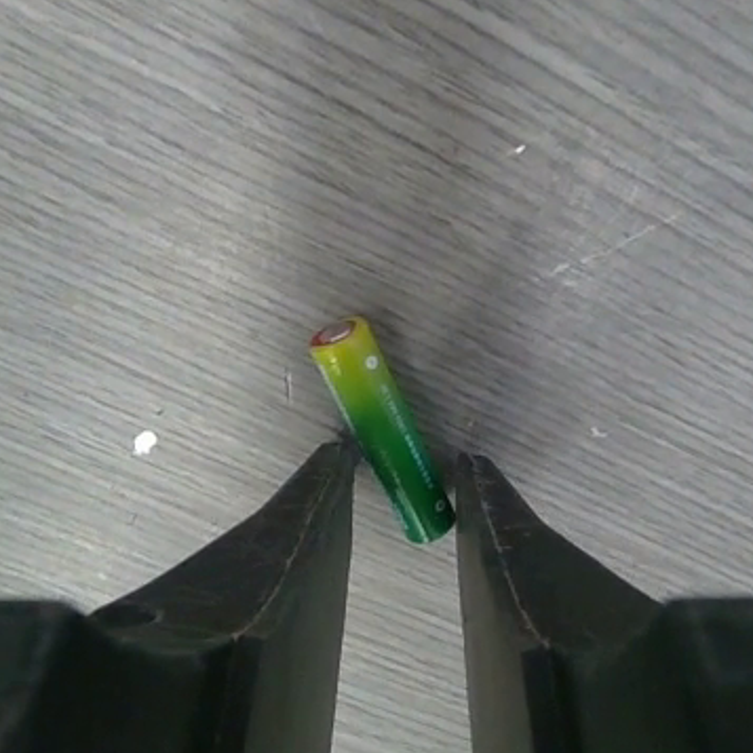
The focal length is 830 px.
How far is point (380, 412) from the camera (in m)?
0.138
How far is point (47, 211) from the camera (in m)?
0.130
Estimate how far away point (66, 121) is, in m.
0.124
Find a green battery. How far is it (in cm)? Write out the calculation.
Location: (344, 353)
Edge pixels: (358, 444), (411, 417)
Size in pixels = sqrt((411 - 358)^2 + (444 - 417)^2) = 59 px
Actual size: about 1.0 cm
Distance from the camera = focal length * actual size / size in pixels = 830 * 1.0 / 59 = 14.1 cm
